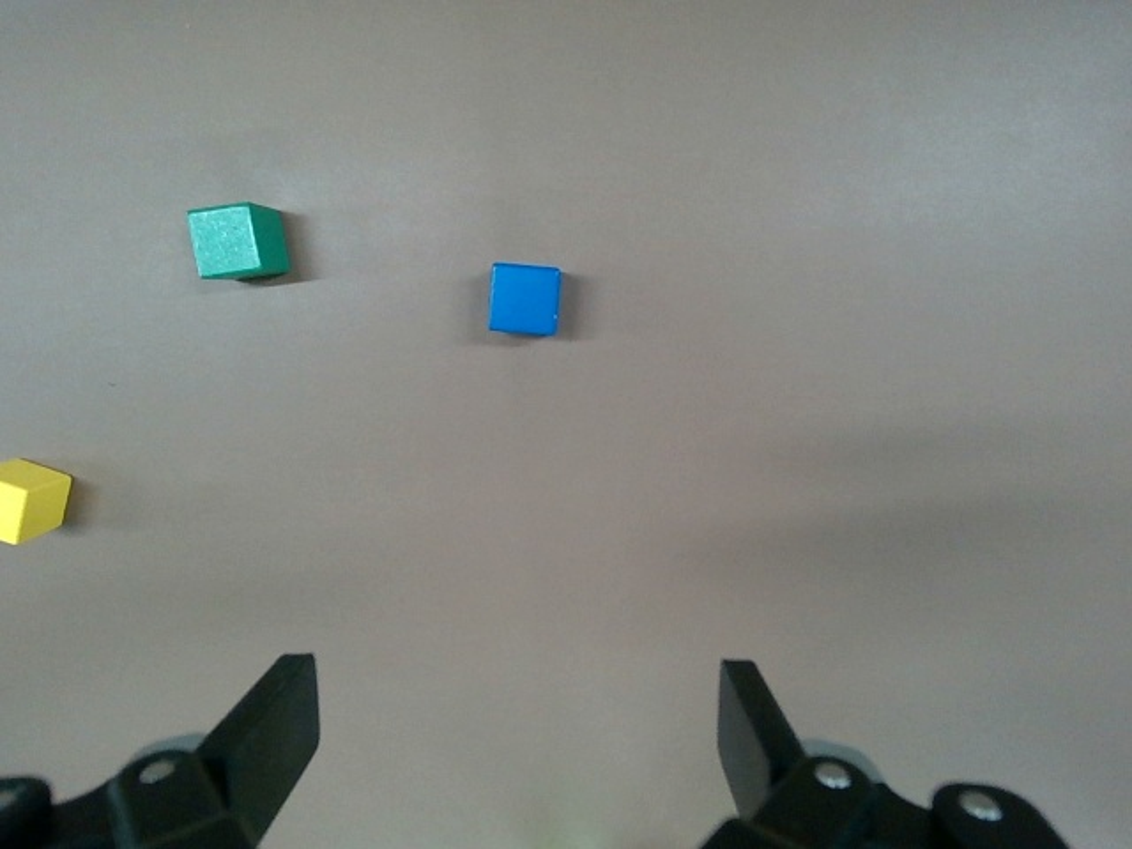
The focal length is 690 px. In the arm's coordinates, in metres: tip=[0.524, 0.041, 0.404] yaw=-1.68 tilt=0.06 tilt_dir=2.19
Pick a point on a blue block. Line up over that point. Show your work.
Blue block: pixel (524, 290)
Spot straight below the gripper: (574, 423)
Gap right in the picture ≈ -0.033 m
Gap up in the picture ≈ 0.105 m
Picture right, in the arm's axes = (cos(yaw), sin(yaw)) = (cos(-1.68), sin(-1.68)) = (-0.109, -0.994)
Picture up, in the arm's axes = (-sin(yaw), cos(yaw)) = (0.994, -0.109)
Move = gap right · picture right + gap up · picture up = -0.033 · (-0.109, -0.994) + 0.105 · (0.994, -0.109) = (0.108, 0.021) m
Goal = tip + move = (0.524, 0.041) + (0.108, 0.021) = (0.632, 0.062) m
Distance to move = √(0.108² + 0.021²) = 0.110 m
Lined up already (within 0.02 m)? 0.110 ≥ 0.02, so no
